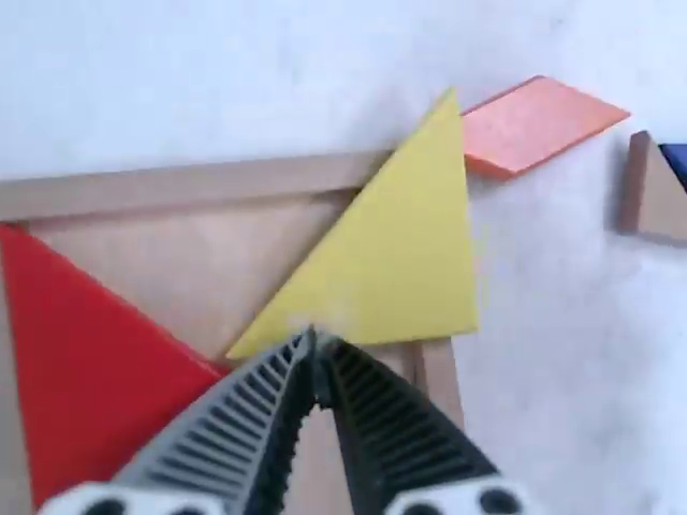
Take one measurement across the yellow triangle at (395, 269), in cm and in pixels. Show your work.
True span ≈ 4.6 cm
Edge pixels: (337, 221), (468, 331)
Span in pixels = sqrt((468 - 337)^2 + (331 - 221)^2) = 171 px
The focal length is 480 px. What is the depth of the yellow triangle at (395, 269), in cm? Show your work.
Depth = focal length * true span / span in pixels = 480 * 4.6 / 171 = 12.9 cm
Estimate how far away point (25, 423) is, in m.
0.117
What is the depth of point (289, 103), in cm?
14.2
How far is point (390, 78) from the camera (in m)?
0.148
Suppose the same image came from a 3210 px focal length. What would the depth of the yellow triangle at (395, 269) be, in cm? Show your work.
Depth = focal length * true span / span in pixels = 3210 * 4.6 / 171 = 86.4 cm
